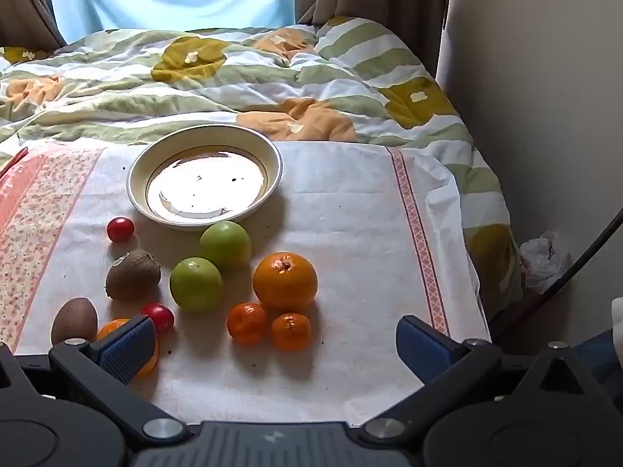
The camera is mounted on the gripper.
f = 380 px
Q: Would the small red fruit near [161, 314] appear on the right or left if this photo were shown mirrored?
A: right
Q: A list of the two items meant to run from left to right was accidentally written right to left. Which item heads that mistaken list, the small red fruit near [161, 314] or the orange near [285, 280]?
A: the orange
